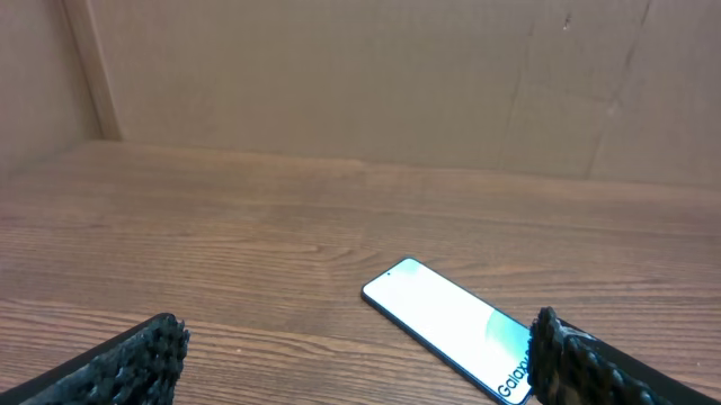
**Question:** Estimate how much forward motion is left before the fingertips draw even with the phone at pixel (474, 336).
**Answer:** Roughly 149 millimeters ahead of the tips.

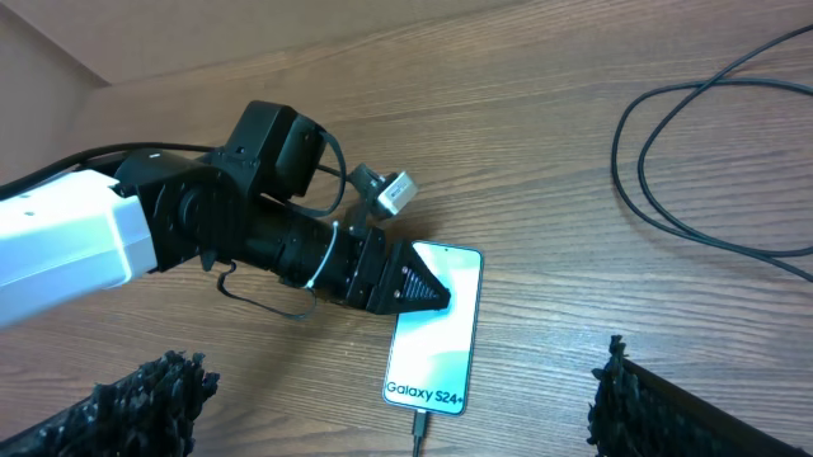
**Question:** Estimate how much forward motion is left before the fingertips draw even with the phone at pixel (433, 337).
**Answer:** Roughly 248 millimeters ahead of the tips.

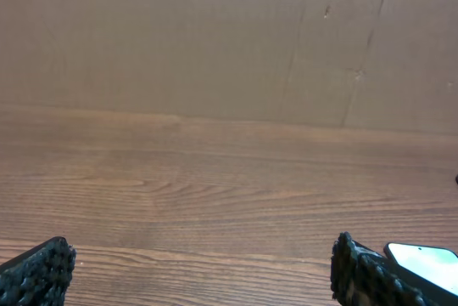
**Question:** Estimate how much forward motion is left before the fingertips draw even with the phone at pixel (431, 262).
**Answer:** Roughly 144 millimeters ahead of the tips.

